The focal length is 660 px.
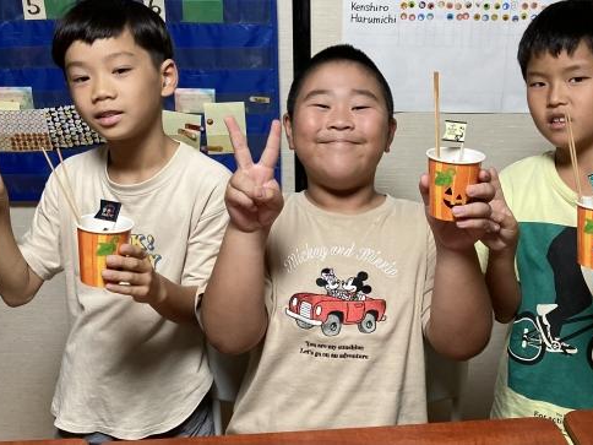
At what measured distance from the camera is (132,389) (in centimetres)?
151

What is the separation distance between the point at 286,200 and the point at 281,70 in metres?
0.67

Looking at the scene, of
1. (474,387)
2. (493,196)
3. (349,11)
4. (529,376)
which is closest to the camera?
(493,196)

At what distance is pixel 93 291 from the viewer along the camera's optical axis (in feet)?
4.98

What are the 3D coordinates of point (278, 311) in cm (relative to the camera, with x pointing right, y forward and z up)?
(-4, 144, -20)

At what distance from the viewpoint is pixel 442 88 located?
2108 mm

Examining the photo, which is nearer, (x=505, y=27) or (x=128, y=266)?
(x=128, y=266)

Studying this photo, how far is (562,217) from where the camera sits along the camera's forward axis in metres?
1.42

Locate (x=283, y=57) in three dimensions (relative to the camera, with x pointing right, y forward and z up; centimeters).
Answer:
(-4, 206, 52)

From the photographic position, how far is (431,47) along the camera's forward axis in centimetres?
206

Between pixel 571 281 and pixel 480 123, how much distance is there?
33.5 inches

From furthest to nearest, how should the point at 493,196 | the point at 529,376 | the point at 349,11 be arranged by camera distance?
the point at 349,11 → the point at 529,376 → the point at 493,196

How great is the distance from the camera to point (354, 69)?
1.53 m

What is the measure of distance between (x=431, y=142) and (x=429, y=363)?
864mm

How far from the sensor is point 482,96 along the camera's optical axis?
6.91ft

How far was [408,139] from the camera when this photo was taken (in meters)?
2.16

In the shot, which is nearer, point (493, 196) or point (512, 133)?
point (493, 196)

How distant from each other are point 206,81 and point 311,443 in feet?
4.32

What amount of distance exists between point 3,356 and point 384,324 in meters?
1.66

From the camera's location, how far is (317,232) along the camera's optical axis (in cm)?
149

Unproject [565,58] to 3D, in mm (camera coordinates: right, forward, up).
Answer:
(580, 1401, 354)

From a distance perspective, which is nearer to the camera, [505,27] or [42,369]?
[505,27]

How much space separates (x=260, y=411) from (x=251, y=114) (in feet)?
3.27
